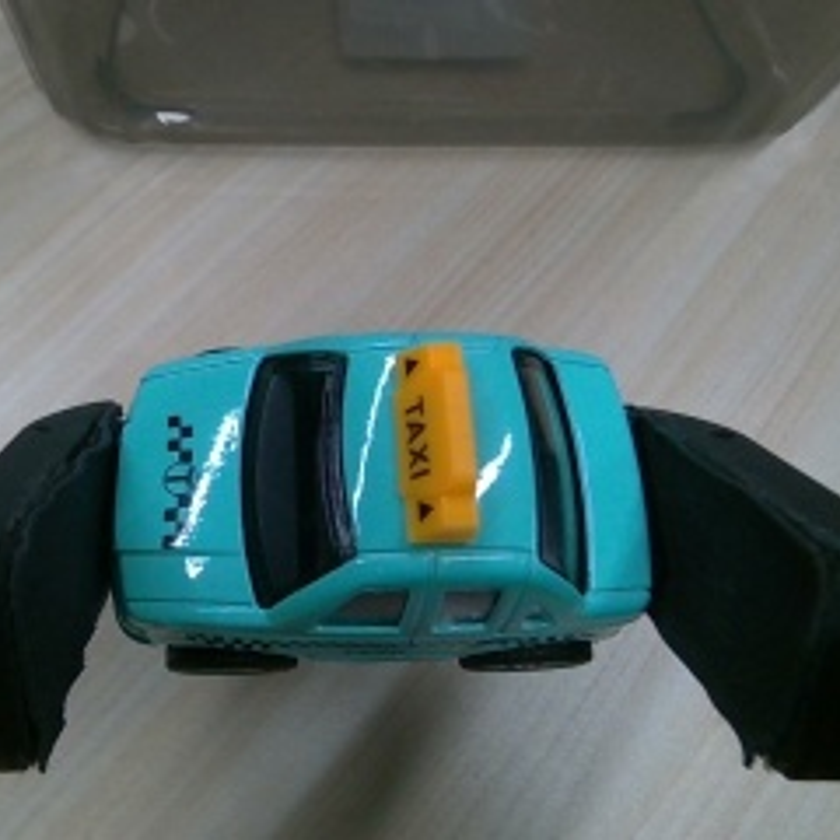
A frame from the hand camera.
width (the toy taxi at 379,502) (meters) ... 0.035
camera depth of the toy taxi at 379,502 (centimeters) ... 7.7
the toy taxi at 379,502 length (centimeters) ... 6.0
